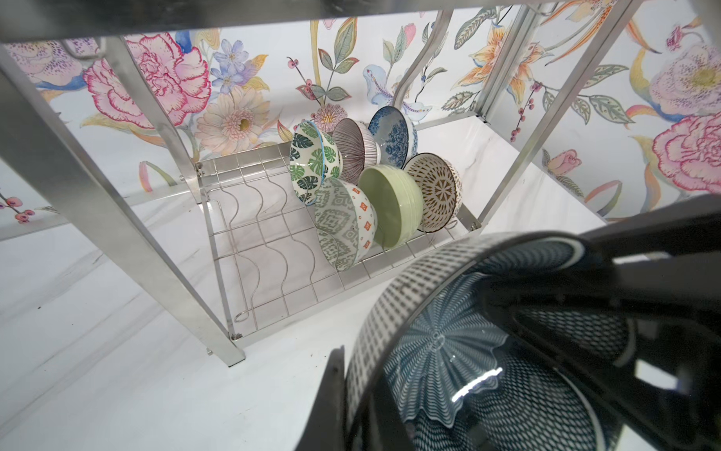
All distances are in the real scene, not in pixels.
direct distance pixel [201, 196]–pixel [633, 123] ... 81.0 centimeters.
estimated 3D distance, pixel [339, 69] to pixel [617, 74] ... 53.6 centimeters.
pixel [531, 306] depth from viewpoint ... 10.5 centimeters.
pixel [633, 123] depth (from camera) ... 51.3 centimeters.
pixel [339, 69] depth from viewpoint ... 50.9 centimeters.
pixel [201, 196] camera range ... 43.8 centimeters.
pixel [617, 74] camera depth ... 50.9 centimeters.
